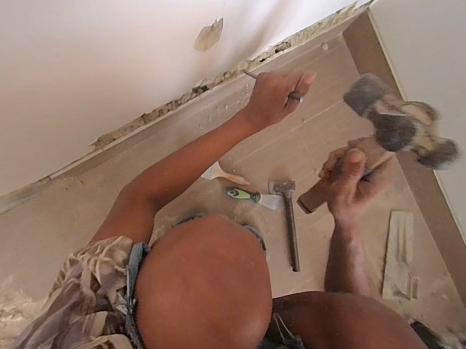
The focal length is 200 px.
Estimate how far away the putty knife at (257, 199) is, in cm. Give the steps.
Edges: (225, 192), (283, 203)
True size across the view ≈ 17.2 cm
Size in the image = √((283 - 225)² + (203 - 192)²) = 59 px
Depth = focal length × true size / size in the image = 200 × 17.2 / 59 = 58.3 cm
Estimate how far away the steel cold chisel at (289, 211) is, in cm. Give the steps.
Edges: (288, 181), (293, 271)
True size across the view ≈ 27.6 cm
Size in the image = √((293 - 288)² + (271 - 181)²) = 90 px
Depth = focal length × true size / size in the image = 200 × 27.6 / 90 = 61.3 cm
